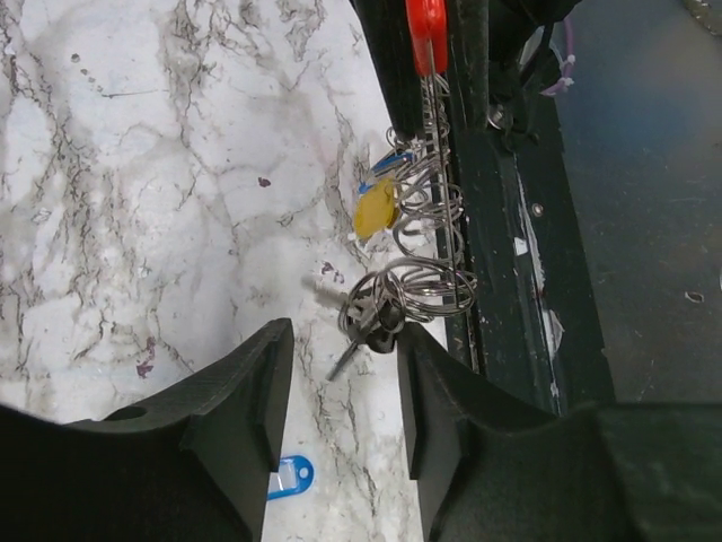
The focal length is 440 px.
- Which one is less deep in the scene, pixel (341, 17) or pixel (105, 123)? Use a full sentence.
- Of pixel (341, 17) and pixel (105, 123), the camera is closer to pixel (105, 123).
- Which is closest to the camera between pixel (240, 318) and pixel (662, 174)? Use a full sentence.
- When pixel (240, 318) and pixel (662, 174) are compared by distance to the camera, the closer is pixel (240, 318).
- Estimate the distance between the camera and pixel (203, 129). Use a full sentence.
- In camera coordinates, pixel (203, 129) has a depth of 12.8 inches.
- Identify the one closer to the camera: pixel (153, 105) or pixel (679, 478). Use a full sentence.
- Comparing how far pixel (153, 105) and pixel (679, 478) are from the camera, the nearer is pixel (679, 478).
